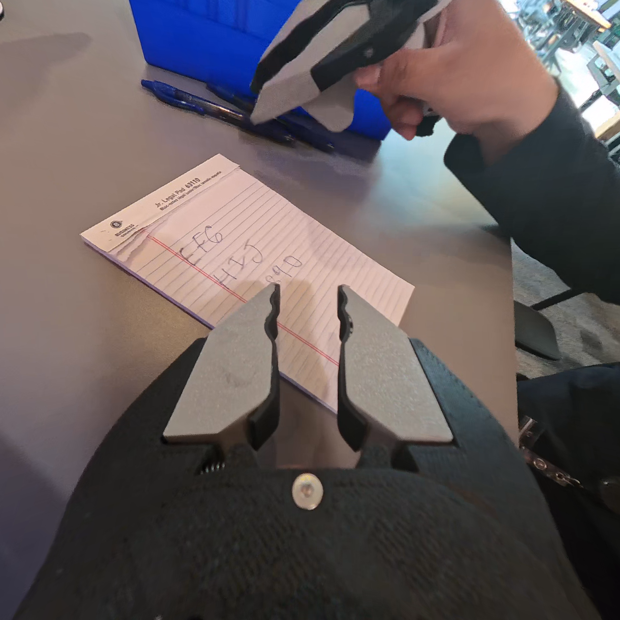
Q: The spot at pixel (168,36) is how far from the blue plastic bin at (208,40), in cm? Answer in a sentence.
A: A string stretched from the blue plastic bin at (208,40) to the spot at pixel (168,36) would measure 3.6 cm.
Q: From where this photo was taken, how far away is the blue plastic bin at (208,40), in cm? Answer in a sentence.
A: The range from the camera to the blue plastic bin at (208,40) is 23.6 cm.
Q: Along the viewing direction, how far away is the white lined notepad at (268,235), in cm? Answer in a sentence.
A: The camera sees the white lined notepad at (268,235) at a depth of 20.5 cm.
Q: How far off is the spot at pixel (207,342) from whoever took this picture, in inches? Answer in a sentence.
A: The distance from the camera to the spot at pixel (207,342) is 3.6 in.
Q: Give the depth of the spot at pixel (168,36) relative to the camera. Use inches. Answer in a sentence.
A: Relative to the camera, the spot at pixel (168,36) sits at a depth of 9.3 in.
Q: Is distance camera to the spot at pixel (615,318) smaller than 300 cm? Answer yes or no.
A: Yes
